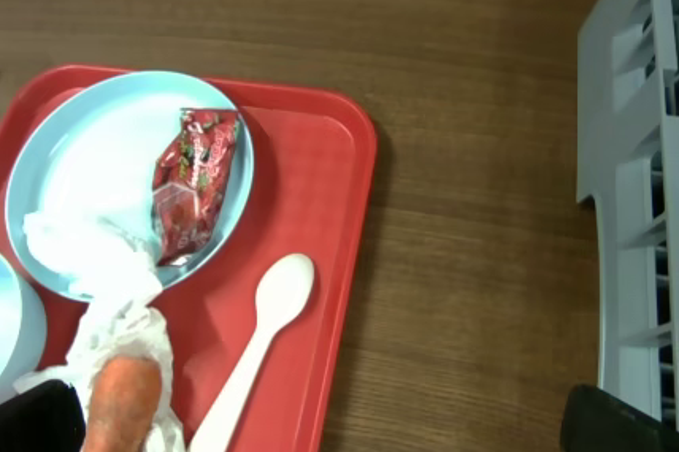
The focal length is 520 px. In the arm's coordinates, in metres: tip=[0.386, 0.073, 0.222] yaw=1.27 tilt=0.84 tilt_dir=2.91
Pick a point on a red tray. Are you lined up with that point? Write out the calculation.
Red tray: pixel (311, 127)
Spot straight below the gripper: (351, 432)
Offset right in the picture ≈ -0.025 m
Offset up in the picture ≈ 0.212 m
Picture right, in the arm's axes = (cos(yaw), sin(yaw)) = (cos(1.27), sin(1.27)) = (0.296, 0.955)
Picture up, in the arm's axes = (-sin(yaw), cos(yaw)) = (-0.955, 0.296)
Move = offset right × picture right + offset up × picture up = -0.025 × (0.296, 0.955) + 0.212 × (-0.955, 0.296) = (-0.210, 0.039) m
New position = tip + move = (0.386, 0.073) + (-0.210, 0.039) = (0.176, 0.112) m
Distance to move = √((-0.210)² + 0.039²) = 0.214 m
Lined up (within 0.02 m)? 0.214 ≥ 0.02, so no
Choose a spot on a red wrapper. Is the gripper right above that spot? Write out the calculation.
Red wrapper: pixel (194, 162)
Spot straight below the gripper: (351, 432)
Offset right in the picture ≈ -0.107 m
Offset up in the picture ≈ 0.176 m
Picture right, in the arm's axes = (cos(yaw), sin(yaw)) = (cos(1.27), sin(1.27)) = (0.296, 0.955)
Picture up, in the arm's axes = (-sin(yaw), cos(yaw)) = (-0.955, 0.296)
Move = offset right × picture right + offset up × picture up = -0.107 × (0.296, 0.955) + 0.176 × (-0.955, 0.296) = (-0.200, -0.050) m
New position = tip + move = (0.386, 0.073) + (-0.200, -0.050) = (0.186, 0.023) m
Distance to move = √((-0.200)² + (-0.050)²) = 0.206 m
Lined up (within 0.02 m)? 0.206 ≥ 0.02, so no
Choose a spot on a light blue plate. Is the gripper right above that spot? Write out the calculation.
Light blue plate: pixel (81, 175)
Spot straight below the gripper: (351, 432)
Offset right in the picture ≈ -0.202 m
Offset up in the picture ≈ 0.181 m
Picture right, in the arm's axes = (cos(yaw), sin(yaw)) = (cos(1.27), sin(1.27)) = (0.296, 0.955)
Picture up, in the arm's axes = (-sin(yaw), cos(yaw)) = (-0.955, 0.296)
Move = offset right × picture right + offset up × picture up = -0.202 × (0.296, 0.955) + 0.181 × (-0.955, 0.296) = (-0.233, -0.139) m
New position = tip + move = (0.386, 0.073) + (-0.233, -0.139) = (0.153, -0.066) m
Distance to move = √((-0.233)² + (-0.139)²) = 0.271 m
Lined up (within 0.02 m)? 0.271 ≥ 0.02, so no
